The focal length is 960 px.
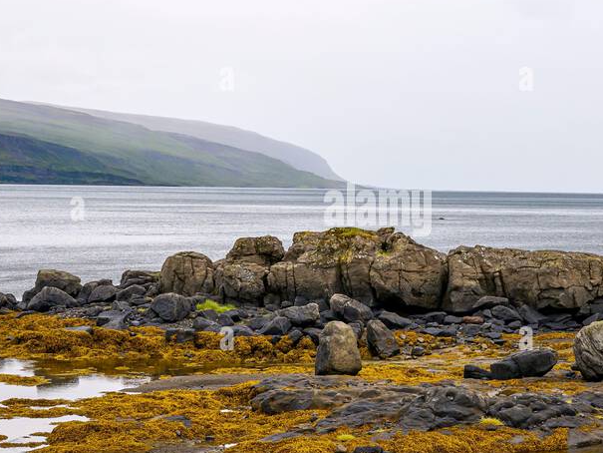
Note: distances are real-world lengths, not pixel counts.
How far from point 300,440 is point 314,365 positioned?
13298mm

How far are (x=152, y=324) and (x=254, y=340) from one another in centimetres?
763

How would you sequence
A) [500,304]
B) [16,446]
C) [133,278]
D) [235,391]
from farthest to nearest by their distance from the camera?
[133,278]
[500,304]
[235,391]
[16,446]

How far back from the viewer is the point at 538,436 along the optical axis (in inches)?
975

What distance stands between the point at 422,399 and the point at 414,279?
944 inches

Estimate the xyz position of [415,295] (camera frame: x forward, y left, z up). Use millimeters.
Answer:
(50994, -6074, -3710)

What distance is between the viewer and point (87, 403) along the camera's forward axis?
30927 mm

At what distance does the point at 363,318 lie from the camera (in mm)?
45576

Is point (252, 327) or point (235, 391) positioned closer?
point (235, 391)

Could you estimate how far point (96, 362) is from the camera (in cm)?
4011

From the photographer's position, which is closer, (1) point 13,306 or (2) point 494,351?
(2) point 494,351

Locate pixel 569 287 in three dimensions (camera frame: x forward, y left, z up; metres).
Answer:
(49.37, -14.02, -3.21)

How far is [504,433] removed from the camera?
25.0 metres

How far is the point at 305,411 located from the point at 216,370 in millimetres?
10111

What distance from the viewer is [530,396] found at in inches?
1076

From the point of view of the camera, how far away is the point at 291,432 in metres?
26.1

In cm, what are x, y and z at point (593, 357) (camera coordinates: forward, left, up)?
(3252, -1010, -454)

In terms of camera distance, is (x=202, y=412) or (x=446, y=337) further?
(x=446, y=337)

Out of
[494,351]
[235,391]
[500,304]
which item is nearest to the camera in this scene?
[235,391]

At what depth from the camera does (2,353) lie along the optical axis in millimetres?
42727

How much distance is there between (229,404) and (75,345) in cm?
1456

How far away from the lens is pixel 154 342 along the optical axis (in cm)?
4317

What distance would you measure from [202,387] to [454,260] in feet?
71.7
